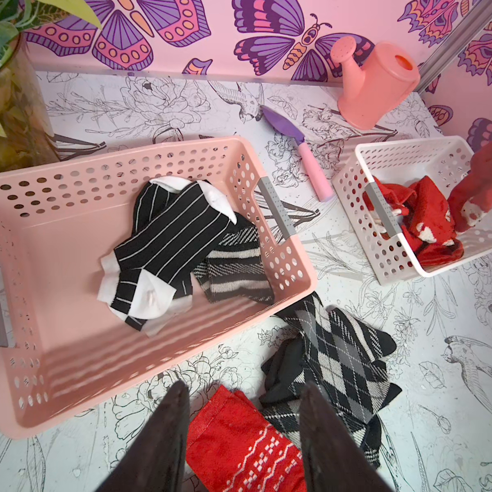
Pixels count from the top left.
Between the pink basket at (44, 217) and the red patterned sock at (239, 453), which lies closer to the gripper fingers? The red patterned sock.
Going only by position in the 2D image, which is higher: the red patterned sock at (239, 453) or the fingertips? The fingertips.
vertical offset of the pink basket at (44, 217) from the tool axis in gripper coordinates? Down by 3.3 cm.
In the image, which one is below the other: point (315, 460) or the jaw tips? Point (315, 460).
